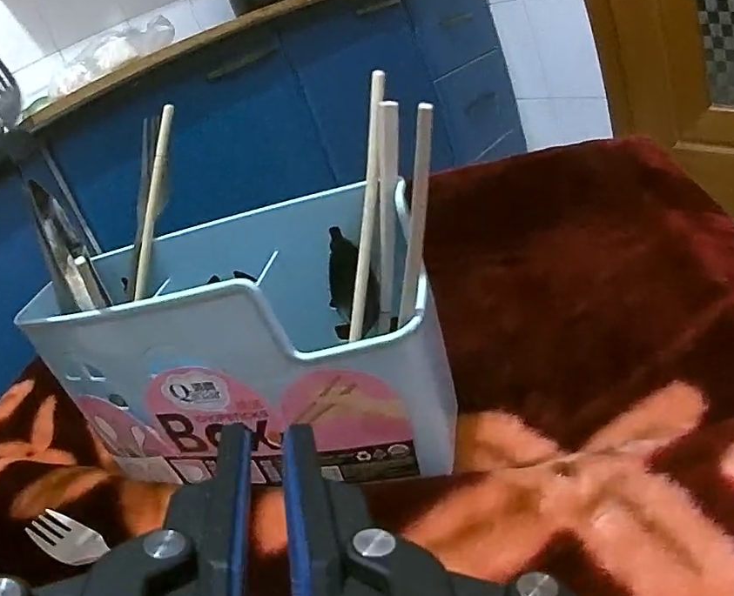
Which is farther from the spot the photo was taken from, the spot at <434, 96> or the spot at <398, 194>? the spot at <434, 96>
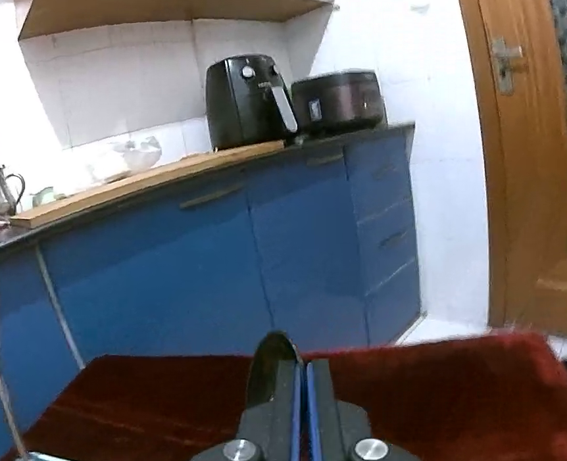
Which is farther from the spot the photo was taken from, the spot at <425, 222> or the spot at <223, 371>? the spot at <425, 222>
